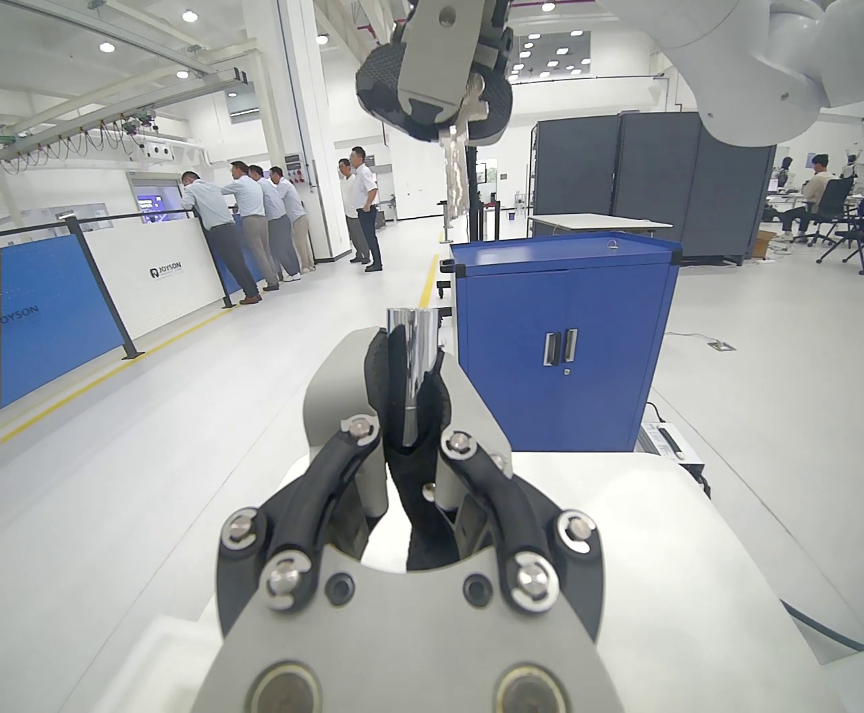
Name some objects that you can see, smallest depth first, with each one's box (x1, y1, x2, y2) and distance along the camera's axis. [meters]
white table: [96, 454, 843, 713], 0.276 m
blue metal cabinet: [452, 232, 680, 452], 0.984 m
white electrical box: [638, 422, 711, 497], 1.177 m
white barrier panel: [85, 219, 223, 339], 3.003 m
cardboard box: [751, 230, 777, 260], 3.611 m
white electrical box: [143, 138, 175, 163], 4.798 m

